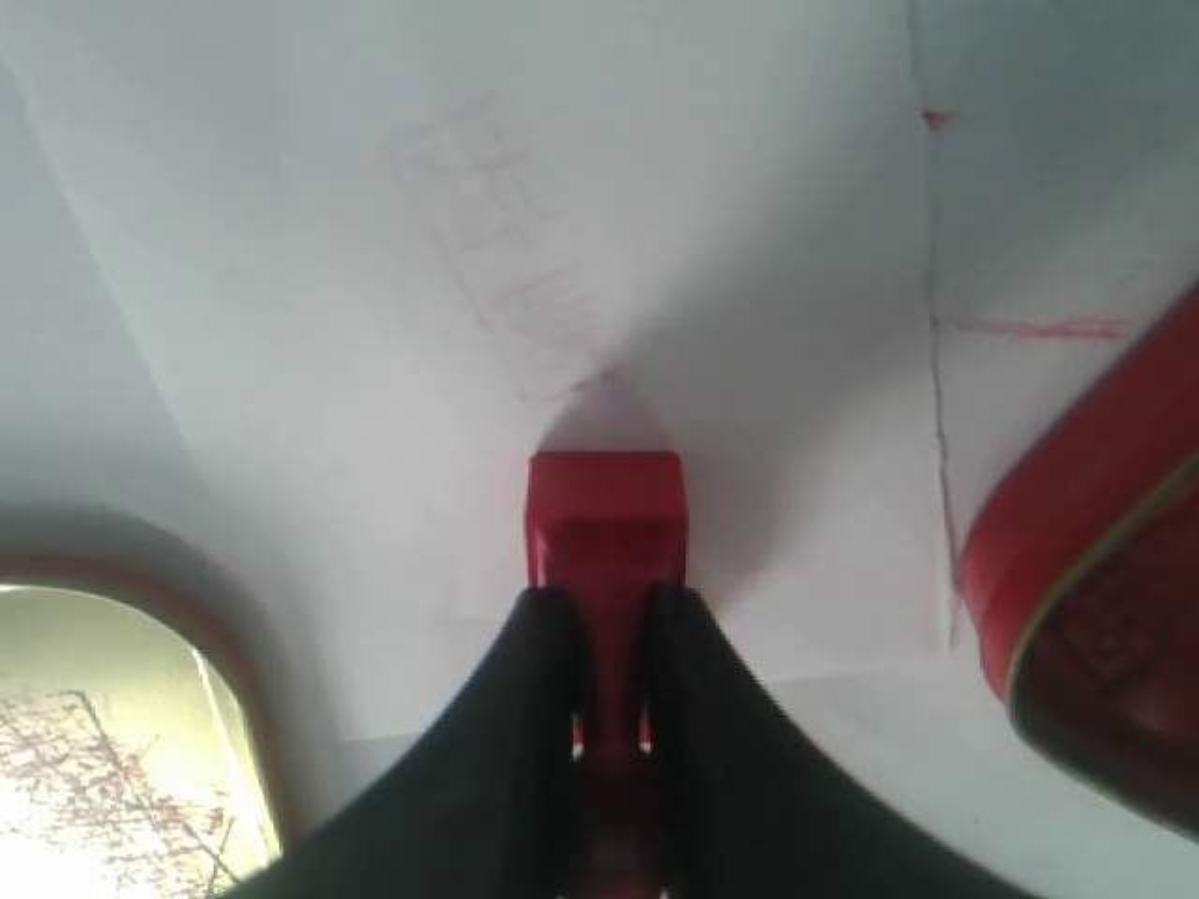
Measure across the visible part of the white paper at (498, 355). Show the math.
Actual size ≈ 10.1 cm
Endpoints: (150, 371), (927, 336)
Size in the image = sqrt((927 - 150)^2 + (371 - 336)^2) = 778 px
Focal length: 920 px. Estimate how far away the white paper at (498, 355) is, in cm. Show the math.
Distance = focal length * actual size / size in the image = 920 * 10.1 / 778 = 11.9 cm
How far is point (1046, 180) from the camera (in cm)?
11.0
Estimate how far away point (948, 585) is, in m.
0.140
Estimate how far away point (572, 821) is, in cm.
10.0
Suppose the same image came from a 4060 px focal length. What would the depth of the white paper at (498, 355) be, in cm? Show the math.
Distance = focal length * actual size / size in the image = 4060 * 10.1 / 778 = 52.7 cm
